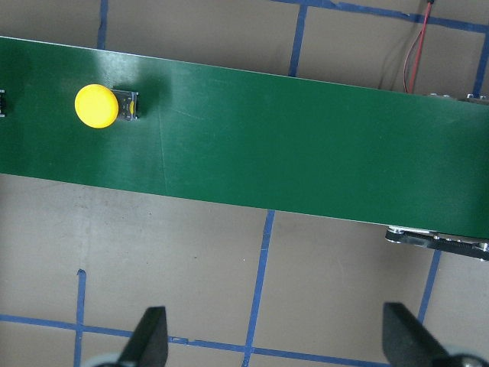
> Would moving the gripper 300 mm in its pointing direction leave it still before the yellow button seen at (95, 102)? Yes or no?
No.
> Relative to the gripper's current aim, how far over and up or down is the yellow button seen at (95, 102) (millimetres)? No need to be exact.
158 mm left and 115 mm up to line up with the yellow button seen at (95, 102).
